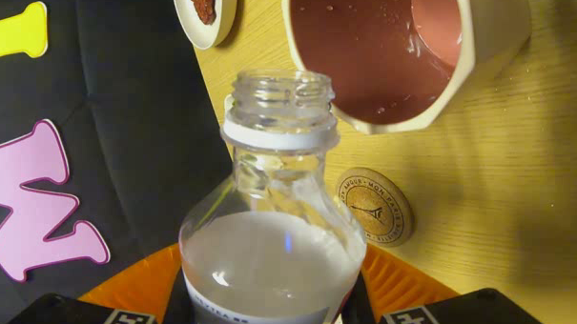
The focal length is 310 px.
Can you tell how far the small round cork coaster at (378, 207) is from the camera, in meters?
Approx. 0.295 meters
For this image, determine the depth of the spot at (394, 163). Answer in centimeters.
Approx. 26.2 centimeters
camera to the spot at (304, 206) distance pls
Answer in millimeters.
Approx. 95 millimeters
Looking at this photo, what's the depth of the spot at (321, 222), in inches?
Approx. 3.8 inches
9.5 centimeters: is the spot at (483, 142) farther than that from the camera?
Yep
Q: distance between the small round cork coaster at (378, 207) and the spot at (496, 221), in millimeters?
Approx. 121 millimeters
